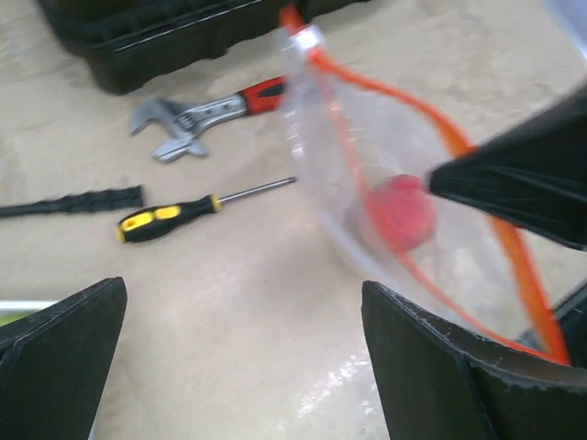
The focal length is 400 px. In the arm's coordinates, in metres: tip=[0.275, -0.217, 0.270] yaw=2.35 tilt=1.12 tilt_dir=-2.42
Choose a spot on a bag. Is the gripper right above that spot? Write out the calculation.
Bag: at (382, 183)
Going straight down, the gripper lands at: (217, 315)
Offset right in the image: about 0.174 m
Offset up in the image: about 0.142 m
Image right, in the arm's axes = (cos(yaw), sin(yaw)) = (cos(2.35), sin(2.35)) = (-0.703, 0.711)
Image up, in the arm's axes = (-sin(yaw), cos(yaw)) = (-0.711, -0.703)
Move = offset right * image right + offset up * image up = 0.174 * (-0.703, 0.711) + 0.142 * (-0.711, -0.703) = (-0.223, 0.024) m
New position = tip + move = (0.275, -0.217) + (-0.223, 0.024) = (0.052, -0.193) m
Length of the move = sqrt((-0.223)^2 + 0.024^2) = 0.224 m
Lined up (within 0.02 m)? 0.224 >= 0.02, so no
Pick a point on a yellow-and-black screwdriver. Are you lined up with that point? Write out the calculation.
Yellow-and-black screwdriver: at (171, 215)
Going straight down, the gripper lands at: (217, 315)
Offset right in the image: about -0.049 m
Offset up in the image: about 0.092 m
Image right, in the arm's axes = (cos(yaw), sin(yaw)) = (cos(2.35), sin(2.35)) = (-0.703, 0.711)
Image up, in the arm's axes = (-sin(yaw), cos(yaw)) = (-0.711, -0.703)
Move = offset right * image right + offset up * image up = -0.049 * (-0.703, 0.711) + 0.092 * (-0.711, -0.703) = (-0.031, -0.100) m
New position = tip + move = (0.275, -0.217) + (-0.031, -0.100) = (0.244, -0.317) m
Length of the move = sqrt((-0.031)^2 + (-0.100)^2) = 0.105 m
Lined up (within 0.02 m)? 0.105 >= 0.02, so no
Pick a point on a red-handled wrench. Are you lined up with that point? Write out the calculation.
Red-handled wrench: at (208, 112)
Going straight down, the gripper lands at: (217, 315)
Offset right in the image: about -0.019 m
Offset up in the image: about 0.216 m
Image right, in the arm's axes = (cos(yaw), sin(yaw)) = (cos(2.35), sin(2.35)) = (-0.703, 0.711)
Image up, in the arm's axes = (-sin(yaw), cos(yaw)) = (-0.711, -0.703)
Move = offset right * image right + offset up * image up = -0.019 * (-0.703, 0.711) + 0.216 * (-0.711, -0.703) = (-0.140, -0.165) m
New position = tip + move = (0.275, -0.217) + (-0.140, -0.165) = (0.135, -0.382) m
Length of the move = sqrt((-0.140)^2 + (-0.165)^2) = 0.216 m
Lined up (within 0.02 m)? 0.216 >= 0.02, so no
